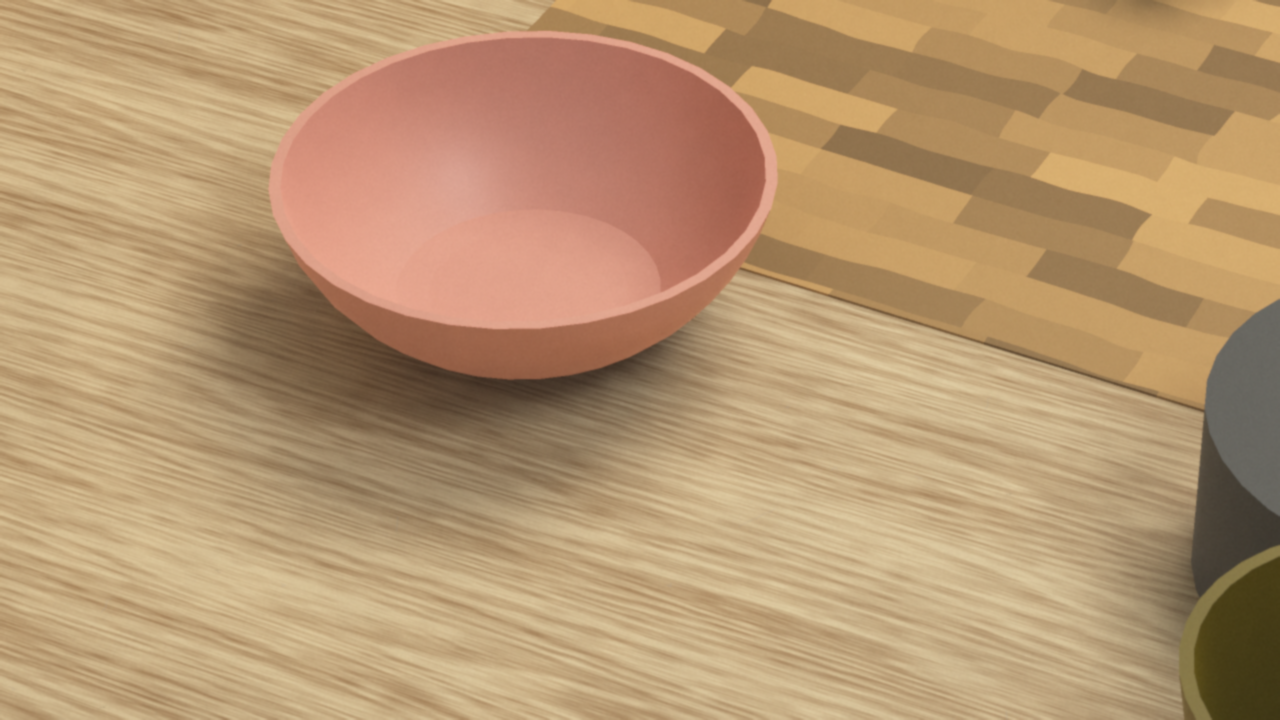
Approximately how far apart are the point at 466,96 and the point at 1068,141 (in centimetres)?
16.6

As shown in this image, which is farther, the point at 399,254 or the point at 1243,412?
the point at 399,254

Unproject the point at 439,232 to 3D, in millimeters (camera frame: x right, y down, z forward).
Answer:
(-53, -34, 1085)

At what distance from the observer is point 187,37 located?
117.0cm

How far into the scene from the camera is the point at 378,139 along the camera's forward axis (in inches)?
42.64

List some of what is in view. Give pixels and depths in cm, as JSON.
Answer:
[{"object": "bowl", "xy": [524, 199], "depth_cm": 109.3}]

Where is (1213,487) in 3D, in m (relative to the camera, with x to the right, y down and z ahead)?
(0.132, 0.029, 0.949)

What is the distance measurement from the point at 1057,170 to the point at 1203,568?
176 mm

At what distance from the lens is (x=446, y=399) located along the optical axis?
1039mm

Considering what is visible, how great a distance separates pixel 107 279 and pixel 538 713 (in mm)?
205

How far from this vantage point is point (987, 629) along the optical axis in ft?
3.175

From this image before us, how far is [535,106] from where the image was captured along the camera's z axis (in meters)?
1.096

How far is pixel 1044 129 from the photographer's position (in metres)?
1.126

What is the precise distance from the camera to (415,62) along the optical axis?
108.6 cm

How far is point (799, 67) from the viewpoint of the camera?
1.151 meters

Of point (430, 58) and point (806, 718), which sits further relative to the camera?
point (430, 58)

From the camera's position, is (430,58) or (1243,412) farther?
(430,58)

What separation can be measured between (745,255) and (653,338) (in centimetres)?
3.2
